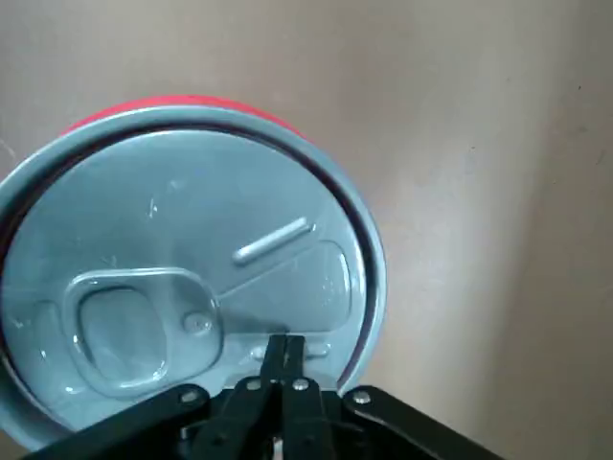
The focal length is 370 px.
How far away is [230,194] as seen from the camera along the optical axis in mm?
150

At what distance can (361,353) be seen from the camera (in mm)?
173

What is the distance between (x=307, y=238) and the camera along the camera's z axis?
15.8cm

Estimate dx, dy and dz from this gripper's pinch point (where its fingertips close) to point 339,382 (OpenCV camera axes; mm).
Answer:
(23, 18, 16)

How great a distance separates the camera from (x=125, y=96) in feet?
1.001

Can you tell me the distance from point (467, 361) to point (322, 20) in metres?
0.429

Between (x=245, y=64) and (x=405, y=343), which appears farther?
(x=405, y=343)

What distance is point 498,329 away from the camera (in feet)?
1.564

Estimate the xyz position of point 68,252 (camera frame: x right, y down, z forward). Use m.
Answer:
(-0.093, 0.007, 0.143)

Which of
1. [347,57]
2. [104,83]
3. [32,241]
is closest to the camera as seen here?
[32,241]

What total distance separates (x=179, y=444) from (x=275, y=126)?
11.2 centimetres

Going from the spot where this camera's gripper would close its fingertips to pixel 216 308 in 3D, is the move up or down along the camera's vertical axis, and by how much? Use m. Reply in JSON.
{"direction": "up", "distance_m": 0.020}

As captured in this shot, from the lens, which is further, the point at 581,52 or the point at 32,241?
the point at 581,52

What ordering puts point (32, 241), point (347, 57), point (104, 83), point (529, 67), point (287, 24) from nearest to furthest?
point (32, 241) → point (104, 83) → point (287, 24) → point (347, 57) → point (529, 67)

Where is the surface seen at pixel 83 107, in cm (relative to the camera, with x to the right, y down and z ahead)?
(-18.2, -10.3, 29.9)

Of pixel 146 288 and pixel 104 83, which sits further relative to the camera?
pixel 104 83

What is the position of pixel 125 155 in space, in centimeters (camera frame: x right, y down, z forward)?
(-6.8, -3.0, 13.8)

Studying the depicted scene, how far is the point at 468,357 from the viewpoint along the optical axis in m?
0.474

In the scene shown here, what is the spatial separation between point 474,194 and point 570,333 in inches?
10.78

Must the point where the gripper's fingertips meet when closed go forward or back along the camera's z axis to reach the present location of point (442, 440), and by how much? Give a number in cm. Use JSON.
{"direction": "back", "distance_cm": 7.1}

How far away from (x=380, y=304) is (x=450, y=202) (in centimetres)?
28.3

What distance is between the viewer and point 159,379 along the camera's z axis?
6.22 inches

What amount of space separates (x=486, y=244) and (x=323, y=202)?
353mm

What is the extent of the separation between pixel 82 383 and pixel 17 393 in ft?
0.074

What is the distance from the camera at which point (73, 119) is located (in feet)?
0.980

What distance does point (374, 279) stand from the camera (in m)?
0.168

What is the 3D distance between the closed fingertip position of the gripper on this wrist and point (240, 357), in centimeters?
2.3
